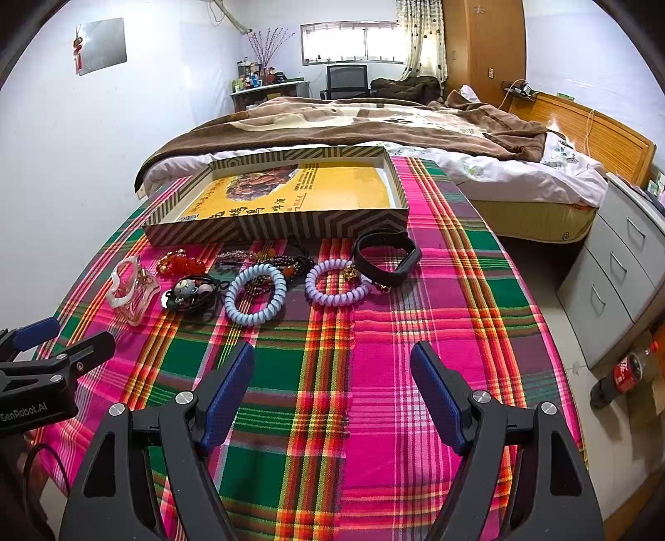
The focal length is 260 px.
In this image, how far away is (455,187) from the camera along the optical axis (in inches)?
13.65

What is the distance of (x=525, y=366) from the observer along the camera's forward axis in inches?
5.59

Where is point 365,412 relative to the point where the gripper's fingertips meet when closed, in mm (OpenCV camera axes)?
(20, 43, 9)

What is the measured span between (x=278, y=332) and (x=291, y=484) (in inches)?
4.27

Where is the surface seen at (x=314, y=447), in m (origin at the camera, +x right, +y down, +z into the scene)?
(-0.009, 0.096, 0.124)

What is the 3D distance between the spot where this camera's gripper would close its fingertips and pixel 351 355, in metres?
0.04

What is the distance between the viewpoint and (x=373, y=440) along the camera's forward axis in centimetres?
12.5

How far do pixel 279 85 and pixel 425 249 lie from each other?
105.32 inches

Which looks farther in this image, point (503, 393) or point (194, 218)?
point (194, 218)

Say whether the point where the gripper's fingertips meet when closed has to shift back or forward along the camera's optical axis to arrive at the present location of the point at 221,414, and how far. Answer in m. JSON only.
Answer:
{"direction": "back", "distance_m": 0.057}

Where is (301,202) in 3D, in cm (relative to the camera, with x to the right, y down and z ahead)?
(-3.8, -10.0, 31.9)

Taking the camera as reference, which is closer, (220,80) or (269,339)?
(269,339)

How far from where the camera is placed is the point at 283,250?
25.6 centimetres

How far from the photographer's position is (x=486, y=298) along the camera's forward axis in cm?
19.3

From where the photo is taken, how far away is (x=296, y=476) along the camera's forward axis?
0.11 m

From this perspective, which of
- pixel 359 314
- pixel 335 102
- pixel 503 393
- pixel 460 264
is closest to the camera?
pixel 503 393

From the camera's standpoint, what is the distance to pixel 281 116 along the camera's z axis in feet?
3.13

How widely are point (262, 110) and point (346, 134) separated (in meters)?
0.59

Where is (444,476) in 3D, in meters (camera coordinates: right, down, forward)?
(0.064, 0.111, 0.102)

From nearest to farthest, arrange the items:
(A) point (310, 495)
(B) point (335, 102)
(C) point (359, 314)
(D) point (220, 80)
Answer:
(A) point (310, 495) → (C) point (359, 314) → (B) point (335, 102) → (D) point (220, 80)

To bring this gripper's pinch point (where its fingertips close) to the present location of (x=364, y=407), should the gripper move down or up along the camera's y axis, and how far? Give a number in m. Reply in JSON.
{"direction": "down", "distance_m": 0.040}

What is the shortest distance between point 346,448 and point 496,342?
13.2 cm

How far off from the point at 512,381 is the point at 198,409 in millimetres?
186

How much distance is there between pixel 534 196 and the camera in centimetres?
59.6

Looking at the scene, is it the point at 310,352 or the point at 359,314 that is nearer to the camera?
the point at 310,352

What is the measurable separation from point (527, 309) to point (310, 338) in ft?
0.63

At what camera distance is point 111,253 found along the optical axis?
0.955 ft
